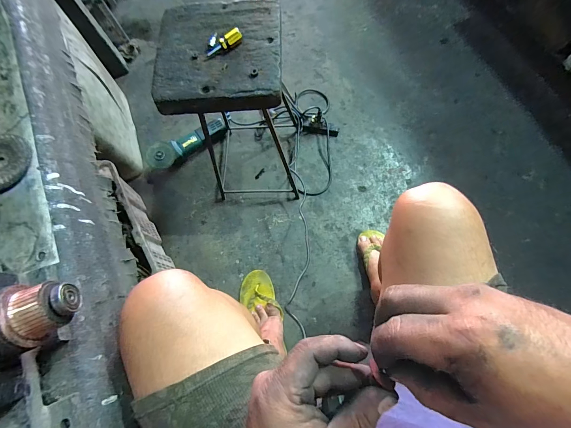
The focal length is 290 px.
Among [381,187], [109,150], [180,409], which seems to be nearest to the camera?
[180,409]

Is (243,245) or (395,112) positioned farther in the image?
(395,112)

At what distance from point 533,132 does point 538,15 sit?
1.330ft

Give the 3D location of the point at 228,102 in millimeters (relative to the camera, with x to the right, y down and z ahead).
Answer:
(-106, -207, 547)

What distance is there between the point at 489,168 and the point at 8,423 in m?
1.240

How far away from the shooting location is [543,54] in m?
1.036

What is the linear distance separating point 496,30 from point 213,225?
1.329m

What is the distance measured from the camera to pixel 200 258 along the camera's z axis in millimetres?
941

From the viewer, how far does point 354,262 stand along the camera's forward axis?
90.7 cm

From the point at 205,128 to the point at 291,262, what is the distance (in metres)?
0.468

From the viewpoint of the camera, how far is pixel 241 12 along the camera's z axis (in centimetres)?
58.9

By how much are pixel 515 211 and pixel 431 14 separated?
0.850 m

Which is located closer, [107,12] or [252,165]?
[252,165]

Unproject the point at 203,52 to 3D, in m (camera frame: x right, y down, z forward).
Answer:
(-0.158, -0.314, 0.571)

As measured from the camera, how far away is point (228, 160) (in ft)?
3.362

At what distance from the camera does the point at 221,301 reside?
399 millimetres

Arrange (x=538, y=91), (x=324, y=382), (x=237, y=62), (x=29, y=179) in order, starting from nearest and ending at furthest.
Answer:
(x=324, y=382) < (x=29, y=179) < (x=237, y=62) < (x=538, y=91)

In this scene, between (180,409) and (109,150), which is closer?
(180,409)

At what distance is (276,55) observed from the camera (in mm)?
552

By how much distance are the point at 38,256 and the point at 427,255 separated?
51.8 cm

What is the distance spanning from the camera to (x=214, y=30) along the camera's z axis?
1.903 ft

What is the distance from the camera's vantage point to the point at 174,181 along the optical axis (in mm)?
1027

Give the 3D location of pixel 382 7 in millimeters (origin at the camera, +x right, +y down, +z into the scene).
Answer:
(399, -849, 1210)
